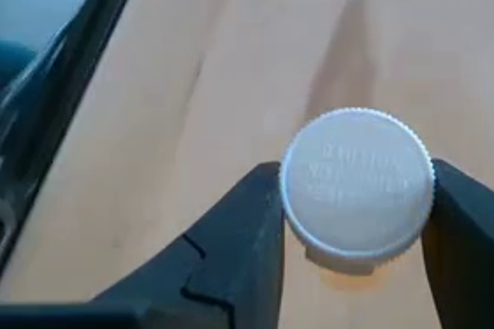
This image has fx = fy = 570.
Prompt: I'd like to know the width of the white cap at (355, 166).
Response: Roughly 2.6 centimetres.

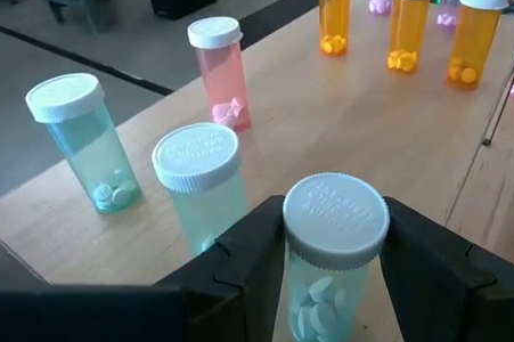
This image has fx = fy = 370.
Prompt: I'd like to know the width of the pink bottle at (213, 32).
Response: Roughly 2.3 centimetres.

